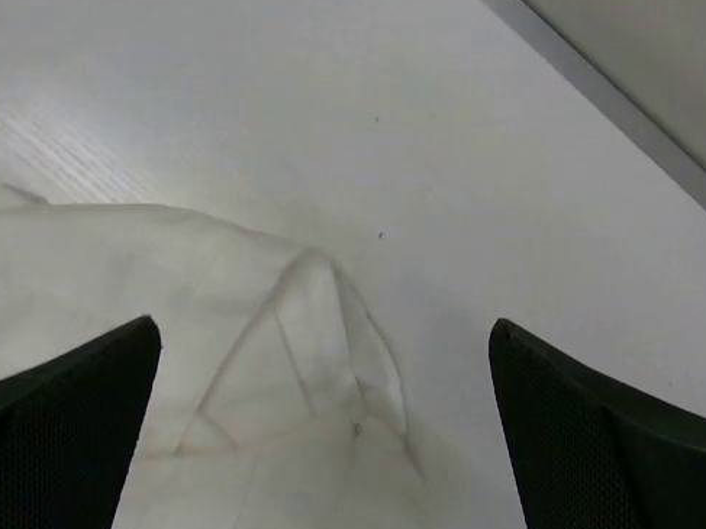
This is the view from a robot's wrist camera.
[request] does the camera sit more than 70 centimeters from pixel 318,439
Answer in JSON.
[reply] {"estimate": false}
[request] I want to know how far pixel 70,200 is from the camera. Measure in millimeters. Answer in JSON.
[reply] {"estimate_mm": 317}
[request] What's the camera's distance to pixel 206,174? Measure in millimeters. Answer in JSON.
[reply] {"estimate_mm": 329}
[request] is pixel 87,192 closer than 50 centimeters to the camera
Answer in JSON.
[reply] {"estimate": true}
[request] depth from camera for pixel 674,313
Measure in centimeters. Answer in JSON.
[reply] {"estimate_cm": 37.1}
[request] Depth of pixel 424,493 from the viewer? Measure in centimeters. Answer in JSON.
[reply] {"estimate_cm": 34.3}
